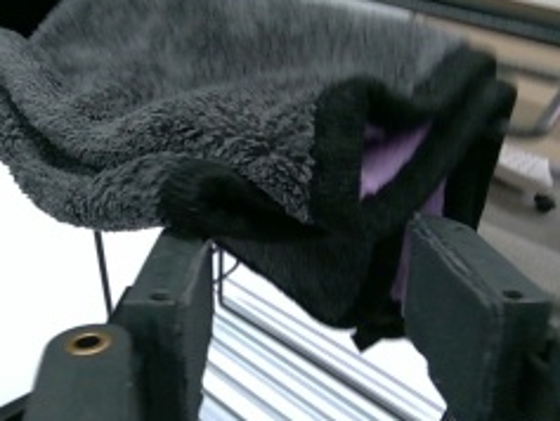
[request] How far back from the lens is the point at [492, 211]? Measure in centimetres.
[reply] Roughly 168.9 centimeters.
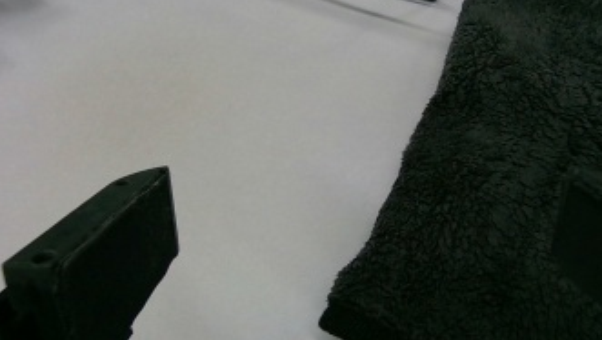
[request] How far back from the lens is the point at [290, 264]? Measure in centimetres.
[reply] Roughly 16.2 centimeters.
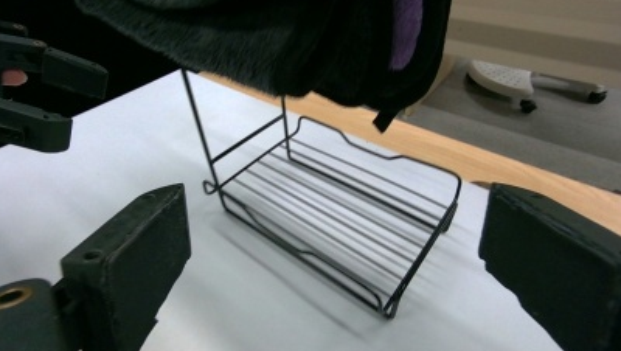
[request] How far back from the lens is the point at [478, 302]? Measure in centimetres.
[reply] Roughly 27.0 centimeters.
